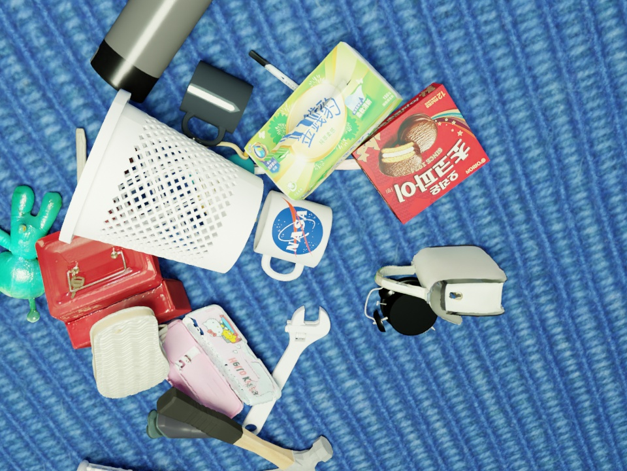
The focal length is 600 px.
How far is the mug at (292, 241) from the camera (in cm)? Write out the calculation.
Endpoints: (303, 199), (280, 281)
Physical size ≈ 12.2 cm
Size in the image = √((303 − 280)² + (281 − 199)²) = 85 px
Depth = focal length × physical size / size in the image = 600 × 12.2 / 85 = 86.1 cm
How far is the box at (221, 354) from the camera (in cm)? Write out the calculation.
Endpoints: (174, 321), (239, 413)
Physical size ≈ 18.1 cm
Size in the image = √((239 − 174)² + (413 − 321)²) = 113 px
Depth = focal length × physical size / size in the image = 600 × 18.1 / 113 = 96.1 cm
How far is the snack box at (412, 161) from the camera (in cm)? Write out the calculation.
Endpoints: (374, 186), (464, 118)
Physical size ≈ 16.2 cm
Size in the image = √((464 − 374)² + (186 − 118)²) = 113 px
Depth = focal length × physical size / size in the image = 600 × 16.2 / 113 = 86.0 cm
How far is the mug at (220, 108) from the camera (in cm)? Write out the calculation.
Endpoints: (229, 73), (196, 141)
Physical size ≈ 10.0 cm
Size in the image = √((229 − 196)² + (141 − 73)²) = 76 px
Depth = focal length × physical size / size in the image = 600 × 10.0 / 76 = 78.9 cm
